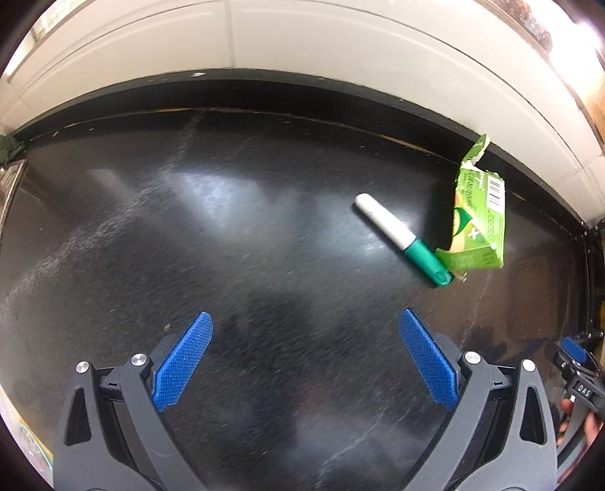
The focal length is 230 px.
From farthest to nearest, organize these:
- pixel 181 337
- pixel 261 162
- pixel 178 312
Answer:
pixel 261 162, pixel 178 312, pixel 181 337

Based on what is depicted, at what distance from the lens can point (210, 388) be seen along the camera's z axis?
0.446ft

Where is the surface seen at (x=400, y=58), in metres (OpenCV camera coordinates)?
(0.089, -0.173, 0.146)

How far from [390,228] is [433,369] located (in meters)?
0.13

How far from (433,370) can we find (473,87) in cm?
25.0

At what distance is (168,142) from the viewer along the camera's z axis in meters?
0.18

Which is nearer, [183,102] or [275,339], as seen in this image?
[275,339]

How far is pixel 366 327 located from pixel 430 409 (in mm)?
119

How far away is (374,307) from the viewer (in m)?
0.17

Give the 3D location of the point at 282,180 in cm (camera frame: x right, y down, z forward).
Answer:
(-1.8, -5.4, 18.5)

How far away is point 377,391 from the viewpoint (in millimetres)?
156

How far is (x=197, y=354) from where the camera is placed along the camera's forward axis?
9.2 cm

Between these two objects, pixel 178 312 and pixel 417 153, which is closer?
pixel 178 312

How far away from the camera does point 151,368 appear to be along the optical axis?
0.06 metres

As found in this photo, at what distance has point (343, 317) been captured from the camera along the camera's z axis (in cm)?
16.8

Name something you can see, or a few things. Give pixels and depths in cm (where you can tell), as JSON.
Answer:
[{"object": "black countertop", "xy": [235, 242], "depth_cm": 16.8}, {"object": "white tiled wall", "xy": [303, 41]}, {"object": "torn green carton", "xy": [479, 221]}, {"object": "green cap", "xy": [428, 264], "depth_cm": 17.7}]

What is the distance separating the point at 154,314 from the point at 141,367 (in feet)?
0.33

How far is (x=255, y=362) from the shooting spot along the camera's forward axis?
0.491 feet
